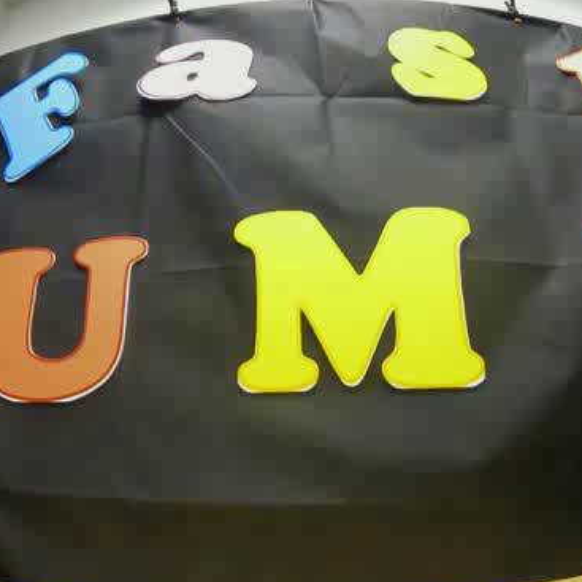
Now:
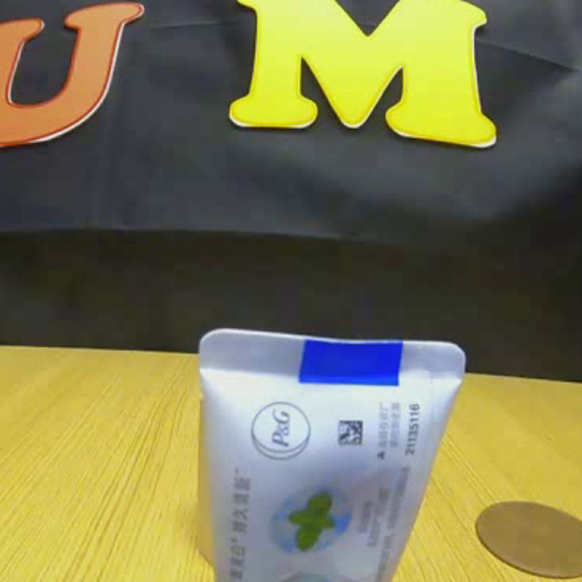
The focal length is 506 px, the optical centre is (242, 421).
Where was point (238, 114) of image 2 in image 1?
[246, 380]
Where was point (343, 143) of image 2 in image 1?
[344, 403]
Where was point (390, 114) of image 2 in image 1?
[386, 366]
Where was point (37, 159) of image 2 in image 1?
[61, 419]
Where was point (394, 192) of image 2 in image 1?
[393, 450]
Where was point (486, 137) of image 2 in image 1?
[475, 374]
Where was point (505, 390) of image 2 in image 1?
out of view
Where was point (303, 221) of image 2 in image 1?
[314, 483]
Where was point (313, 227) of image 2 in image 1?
[323, 488]
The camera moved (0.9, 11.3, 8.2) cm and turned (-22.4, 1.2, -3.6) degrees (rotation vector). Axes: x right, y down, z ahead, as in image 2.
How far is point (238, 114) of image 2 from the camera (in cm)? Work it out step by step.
Same point in image 1: (246, 380)
Lens distortion: too large to triangulate
Depth ≈ 51.3 cm
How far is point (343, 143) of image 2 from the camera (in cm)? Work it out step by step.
Same point in image 1: (344, 403)
Lens distortion: too large to triangulate
Depth ≈ 52.0 cm
